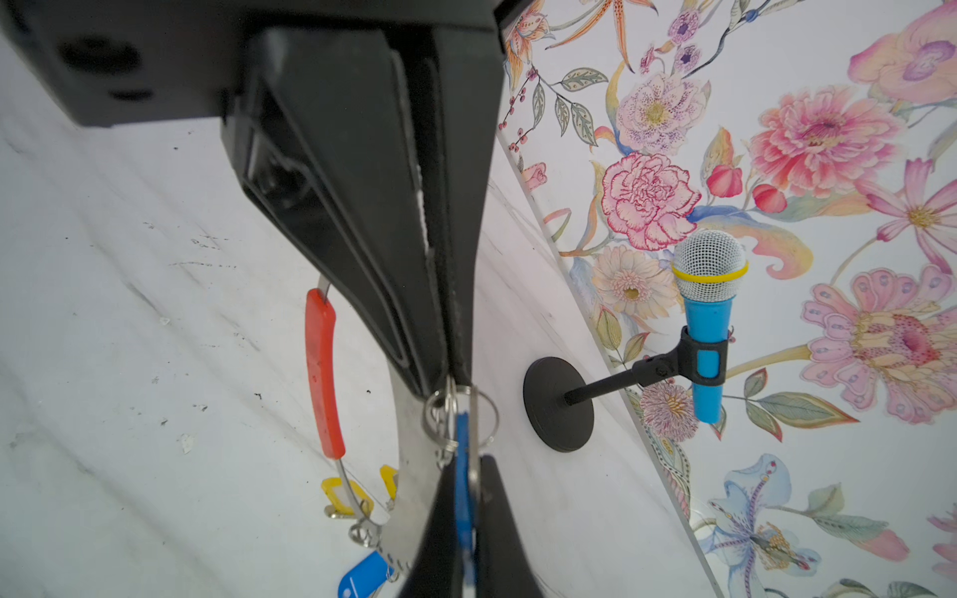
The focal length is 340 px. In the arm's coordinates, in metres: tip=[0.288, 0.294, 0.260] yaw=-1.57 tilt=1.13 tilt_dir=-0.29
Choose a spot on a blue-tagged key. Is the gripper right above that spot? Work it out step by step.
Blue-tagged key: pixel (370, 574)
Spot straight below the gripper: (303, 501)
Error right in the picture ≈ 0.062 m
Error up in the picture ≈ -0.047 m
Picture right, in the arm's axes = (cos(yaw), sin(yaw)) = (cos(-1.57), sin(-1.57)) = (0.001, -1.000)
Picture up, in the arm's axes = (-sin(yaw), cos(yaw)) = (1.000, 0.001)
Move = error right × picture right + error up × picture up = 0.062 × (0.001, -1.000) + (-0.047) × (1.000, 0.001) = (-0.047, -0.062) m
New position = tip + move = (0.288, 0.294) + (-0.047, -0.062) = (0.241, 0.232) m
Distance to move = √((-0.047)² + (-0.062)²) = 0.078 m
Lined up (within 0.02 m)? 0.078 ≥ 0.02, so no
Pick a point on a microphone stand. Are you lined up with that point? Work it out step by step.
Microphone stand: pixel (556, 393)
Spot straight below the gripper: (303, 501)
Error right in the picture ≈ 0.285 m
Error up in the picture ≈ 0.118 m
Picture right, in the arm's axes = (cos(yaw), sin(yaw)) = (cos(-1.57), sin(-1.57)) = (0.001, -1.000)
Picture up, in the arm's axes = (-sin(yaw), cos(yaw)) = (1.000, 0.001)
Move = error right × picture right + error up × picture up = 0.285 × (0.001, -1.000) + 0.118 × (1.000, 0.001) = (0.118, -0.285) m
New position = tip + move = (0.288, 0.294) + (0.118, -0.285) = (0.406, 0.009) m
Distance to move = √(0.118² + (-0.285)²) = 0.308 m
Lined up (within 0.02 m)? 0.308 ≥ 0.02, so no
